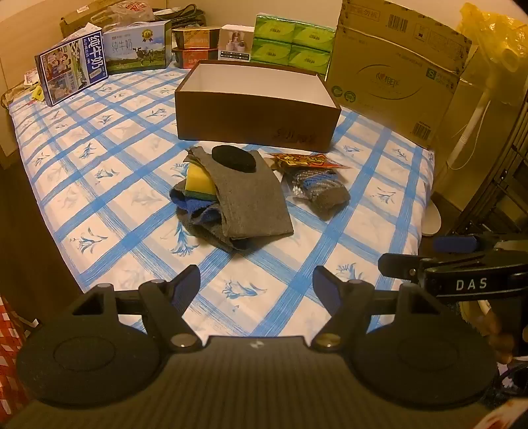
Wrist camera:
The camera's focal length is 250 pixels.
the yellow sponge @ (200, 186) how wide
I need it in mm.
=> 40 mm
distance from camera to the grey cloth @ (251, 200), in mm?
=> 352 mm
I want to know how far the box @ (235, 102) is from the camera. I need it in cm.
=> 44.8 cm
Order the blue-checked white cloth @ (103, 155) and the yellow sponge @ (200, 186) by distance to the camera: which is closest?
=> the yellow sponge
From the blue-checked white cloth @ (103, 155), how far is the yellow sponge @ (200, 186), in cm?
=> 30.1 cm
